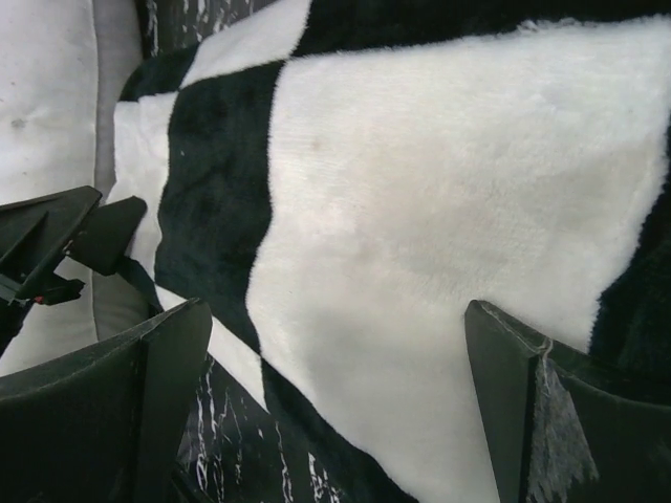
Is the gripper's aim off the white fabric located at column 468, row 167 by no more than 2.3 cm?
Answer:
No
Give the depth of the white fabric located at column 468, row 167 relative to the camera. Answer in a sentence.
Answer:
Seen from the camera, the white fabric located at column 468, row 167 lies at a depth of 13.9 cm.
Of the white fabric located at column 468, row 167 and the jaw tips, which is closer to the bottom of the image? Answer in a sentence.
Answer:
The jaw tips are closer to the bottom edge than the white fabric located at column 468, row 167.
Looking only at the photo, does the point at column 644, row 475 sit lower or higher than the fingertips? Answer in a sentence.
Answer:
In the photo, the point at column 644, row 475 appears lower than the fingertips.
